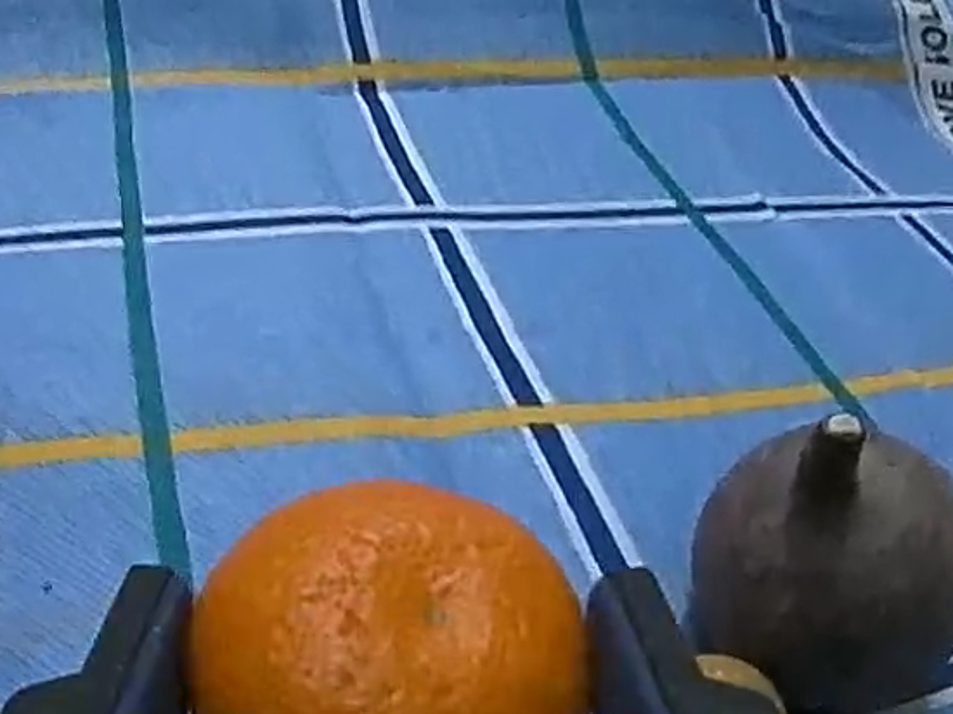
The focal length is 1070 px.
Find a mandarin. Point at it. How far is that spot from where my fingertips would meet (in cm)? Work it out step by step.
Where the fingertips would meet: at (378, 598), depth ≈ 13.1 cm
Mandarin: at (385, 640), depth ≈ 10.5 cm
Forward = object depth - fingertip depth = 10.5 - 13.1 = -2.6 cm
Right of the fingertips ≈ 0.1 cm
Down from the fingertips ≈ -0.2 cm
Distance = √(forward² + right² + down²) = √((-2.6)² + 0.1² + (-0.2)²) = 2.6 cm
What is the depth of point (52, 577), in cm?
17.9
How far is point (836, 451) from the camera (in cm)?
14.4
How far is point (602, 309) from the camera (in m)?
0.26
